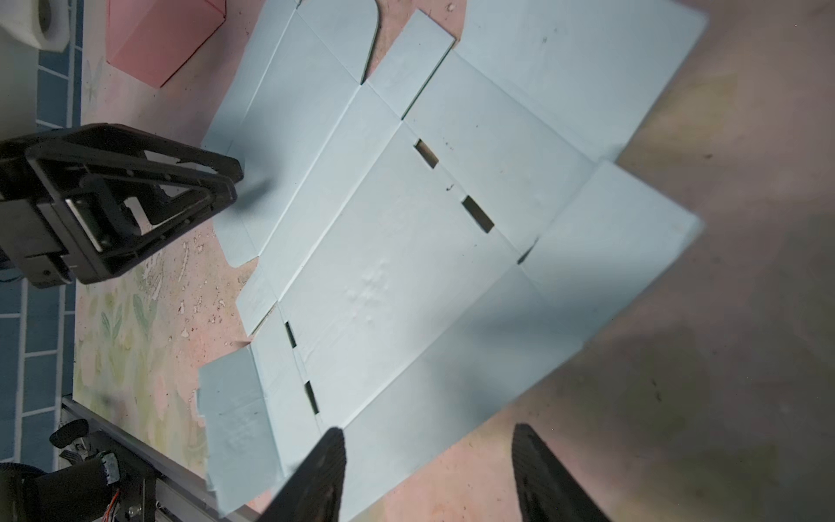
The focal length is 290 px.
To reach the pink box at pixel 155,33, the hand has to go left.
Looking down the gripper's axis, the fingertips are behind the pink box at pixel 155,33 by 28 cm.
